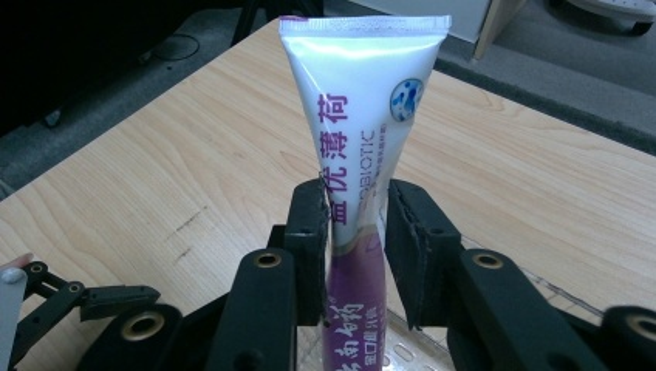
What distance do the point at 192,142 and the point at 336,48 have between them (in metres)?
0.28

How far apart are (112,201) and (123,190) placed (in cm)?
1.2

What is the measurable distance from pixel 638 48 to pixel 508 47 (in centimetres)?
47.0

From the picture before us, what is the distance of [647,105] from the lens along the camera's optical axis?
110.8 centimetres

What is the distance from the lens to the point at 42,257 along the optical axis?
0.26m

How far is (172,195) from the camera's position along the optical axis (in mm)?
281

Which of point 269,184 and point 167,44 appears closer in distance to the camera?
point 269,184

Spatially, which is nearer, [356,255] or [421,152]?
[356,255]

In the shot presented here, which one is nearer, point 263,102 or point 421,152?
point 421,152

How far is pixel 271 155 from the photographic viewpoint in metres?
0.30

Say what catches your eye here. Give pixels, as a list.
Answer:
- clear ribbed glass cup (403, 348)

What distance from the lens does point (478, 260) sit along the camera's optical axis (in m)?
0.07

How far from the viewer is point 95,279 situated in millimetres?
242

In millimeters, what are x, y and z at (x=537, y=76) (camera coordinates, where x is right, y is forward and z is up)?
(768, 1219, 397)

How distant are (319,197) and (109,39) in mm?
1430

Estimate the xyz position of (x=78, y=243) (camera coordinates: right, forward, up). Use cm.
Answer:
(-19.4, 25.9, -4.5)

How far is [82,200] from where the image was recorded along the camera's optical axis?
0.928ft

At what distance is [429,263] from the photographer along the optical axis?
0.07 m
